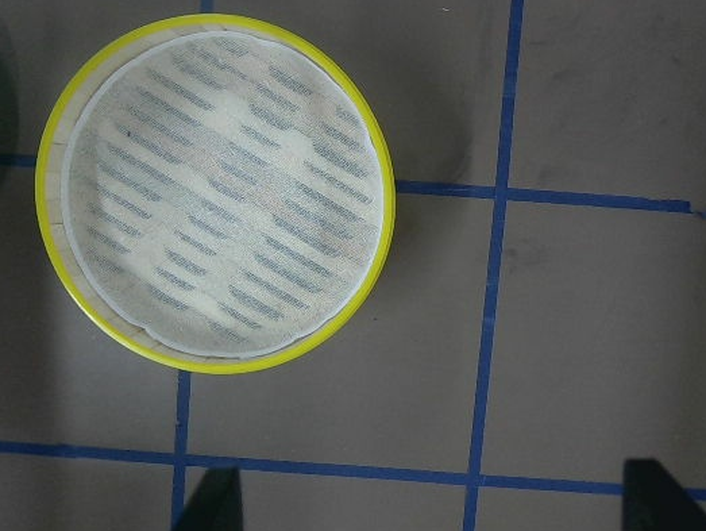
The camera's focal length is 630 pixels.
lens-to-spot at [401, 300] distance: 510 mm
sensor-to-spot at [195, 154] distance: 416 mm
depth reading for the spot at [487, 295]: 506 mm
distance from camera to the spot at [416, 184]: 498 mm
